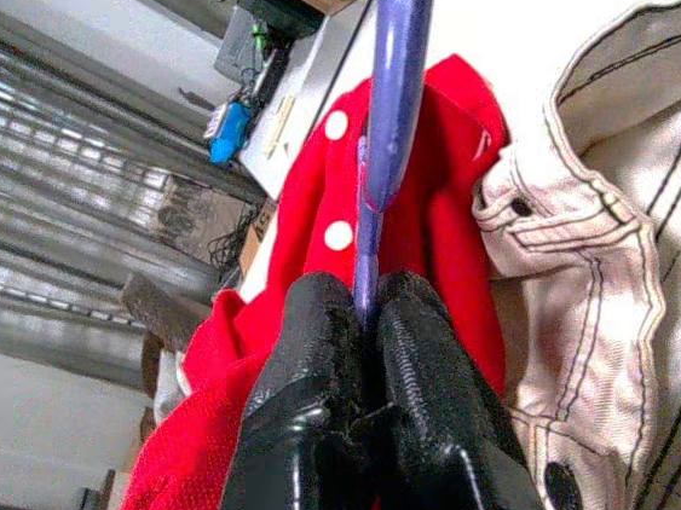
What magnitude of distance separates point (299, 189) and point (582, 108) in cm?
12.9

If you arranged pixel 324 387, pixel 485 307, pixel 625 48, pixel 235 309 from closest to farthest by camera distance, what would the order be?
pixel 324 387, pixel 625 48, pixel 485 307, pixel 235 309

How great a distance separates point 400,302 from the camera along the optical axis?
80 millimetres

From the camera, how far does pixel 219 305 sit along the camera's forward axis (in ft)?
1.275

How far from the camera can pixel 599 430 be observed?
0.140m

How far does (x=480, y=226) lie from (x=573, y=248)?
4.3cm

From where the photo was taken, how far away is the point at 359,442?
2.37 inches

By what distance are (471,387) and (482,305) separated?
123mm

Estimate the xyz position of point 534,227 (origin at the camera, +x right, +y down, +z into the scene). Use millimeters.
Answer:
(63, -9, 162)

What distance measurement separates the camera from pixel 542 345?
173 mm

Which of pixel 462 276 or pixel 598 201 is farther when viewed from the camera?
pixel 462 276

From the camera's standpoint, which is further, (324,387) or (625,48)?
(625,48)

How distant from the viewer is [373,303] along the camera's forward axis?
0.273 ft

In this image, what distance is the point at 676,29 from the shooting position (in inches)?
5.17

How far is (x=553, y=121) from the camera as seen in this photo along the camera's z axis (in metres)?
0.138

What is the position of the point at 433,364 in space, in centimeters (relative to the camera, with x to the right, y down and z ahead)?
(1.2, 1.5, 6.6)
